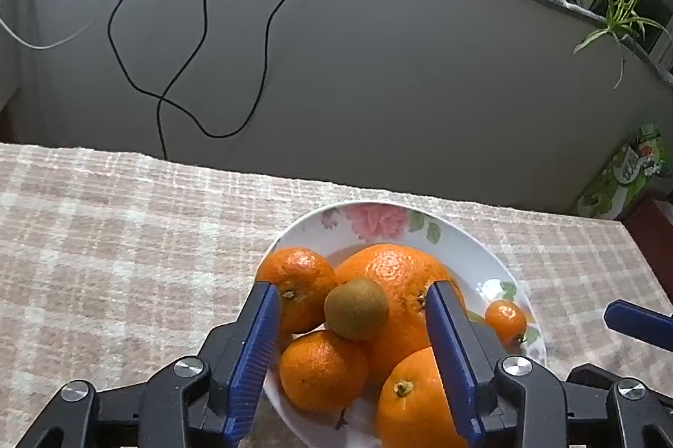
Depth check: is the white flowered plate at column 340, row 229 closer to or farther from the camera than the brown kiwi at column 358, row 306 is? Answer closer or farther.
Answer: farther
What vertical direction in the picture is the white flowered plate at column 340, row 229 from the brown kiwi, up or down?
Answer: up
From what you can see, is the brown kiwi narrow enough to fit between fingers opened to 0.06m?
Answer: yep
